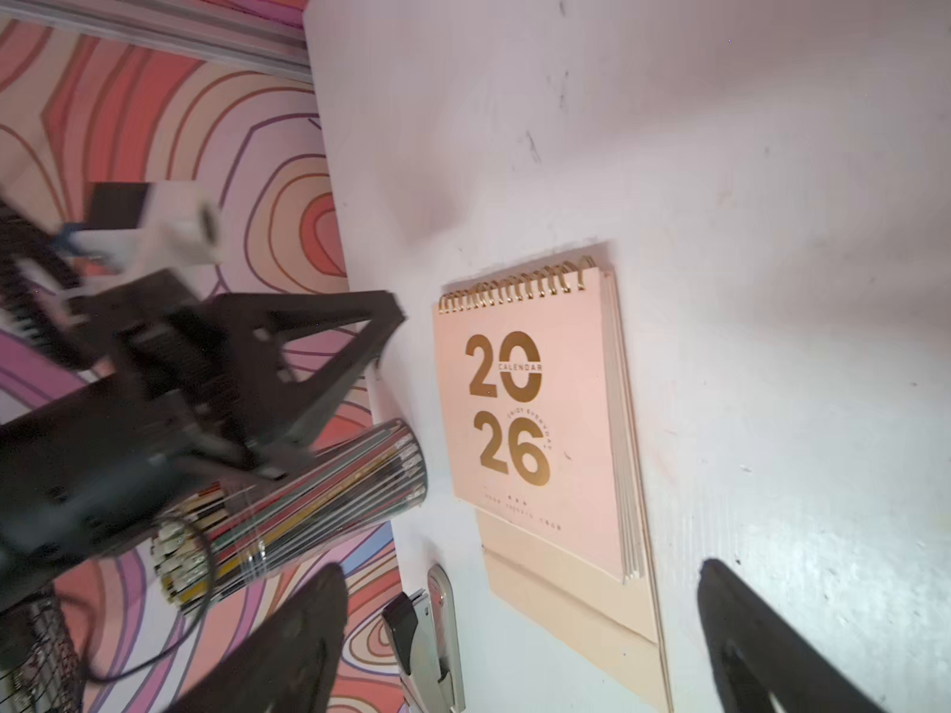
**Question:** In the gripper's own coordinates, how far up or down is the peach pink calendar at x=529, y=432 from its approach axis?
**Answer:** 60 millimetres down.

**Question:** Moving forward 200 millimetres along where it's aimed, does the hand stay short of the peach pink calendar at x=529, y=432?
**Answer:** Nope.

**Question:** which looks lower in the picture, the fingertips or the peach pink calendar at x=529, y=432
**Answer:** The fingertips.

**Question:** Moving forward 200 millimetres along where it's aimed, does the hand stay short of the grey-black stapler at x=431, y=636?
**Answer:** Nope.

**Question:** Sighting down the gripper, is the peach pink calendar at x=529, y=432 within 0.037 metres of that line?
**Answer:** Nope.

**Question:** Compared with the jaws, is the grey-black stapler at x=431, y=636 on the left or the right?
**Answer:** Left.

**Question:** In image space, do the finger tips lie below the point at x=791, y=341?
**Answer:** Yep.

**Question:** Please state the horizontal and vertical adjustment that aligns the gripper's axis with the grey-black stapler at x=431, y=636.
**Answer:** 95 millimetres left, 315 millimetres down.

